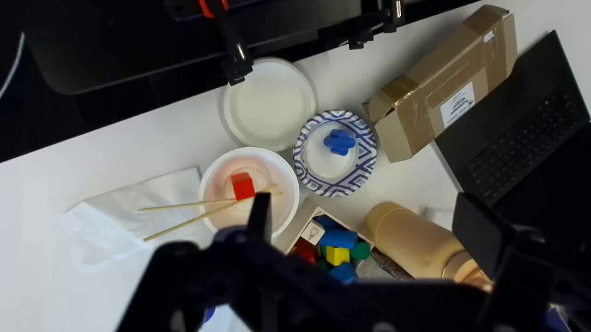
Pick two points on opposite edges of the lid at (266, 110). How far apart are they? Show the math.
True size ≈ 15.0 cm
Opposite edges: (236, 137), (304, 76)
Size in the image = √((304 - 236)² + (137 - 76)²) = 91 px
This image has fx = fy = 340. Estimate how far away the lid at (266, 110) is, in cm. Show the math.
Depth = focal length × true size / size in the image = 340 × 15.0 / 91 = 56.0 cm
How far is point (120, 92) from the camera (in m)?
0.52
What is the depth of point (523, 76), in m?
0.67
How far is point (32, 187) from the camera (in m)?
0.50
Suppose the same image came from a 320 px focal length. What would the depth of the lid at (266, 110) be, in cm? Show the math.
Depth = focal length × true size / size in the image = 320 × 15.0 / 91 = 52.7 cm
